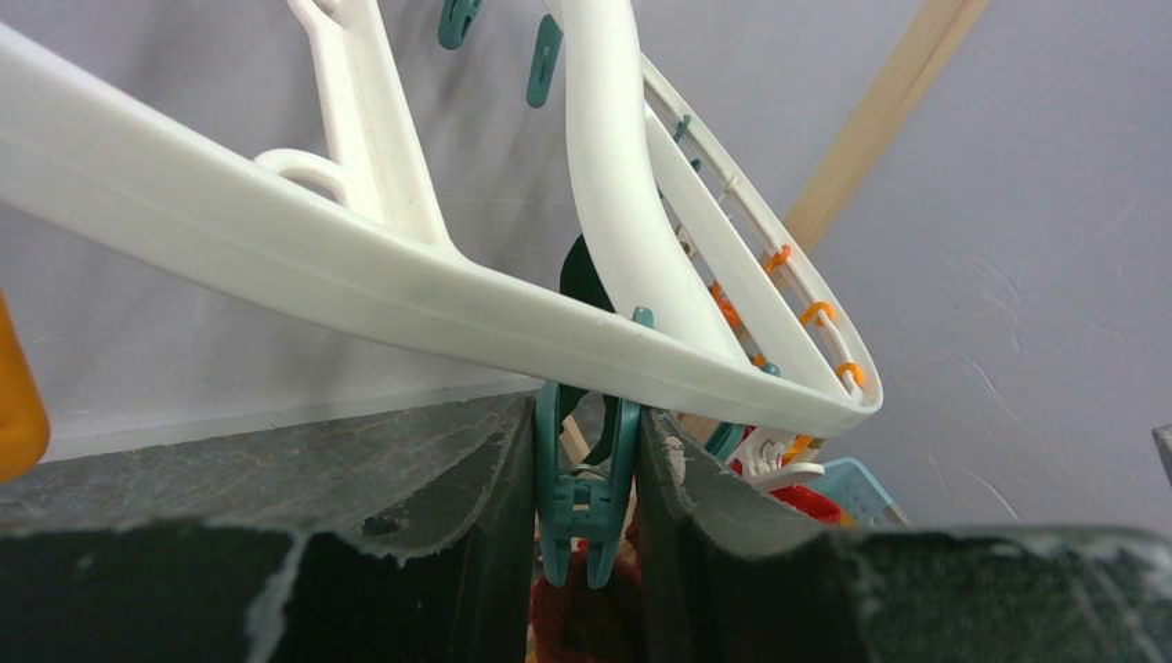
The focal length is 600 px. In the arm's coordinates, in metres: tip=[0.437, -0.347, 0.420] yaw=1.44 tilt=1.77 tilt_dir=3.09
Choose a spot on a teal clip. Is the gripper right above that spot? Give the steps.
Teal clip: at (571, 486)
Spot straight below the gripper: (587, 407)
Offset right in the picture ≈ -0.004 m
Offset up in the picture ≈ -0.024 m
Picture right, in the arm's axes = (cos(yaw), sin(yaw)) = (cos(1.44), sin(1.44)) = (0.130, 0.991)
Picture up, in the arm's axes = (-sin(yaw), cos(yaw)) = (-0.991, 0.130)
Move = offset right × picture right + offset up × picture up = -0.004 × (0.130, 0.991) + (-0.024) × (-0.991, 0.130) = (0.023, -0.007) m
Target = tip + move = (0.437, -0.347) + (0.023, -0.007) = (0.460, -0.354) m
Length of the move = √(0.023² + (-0.007)²) = 0.024 m
Lined up (within 0.02 m)? 0.024 ≥ 0.02, so no
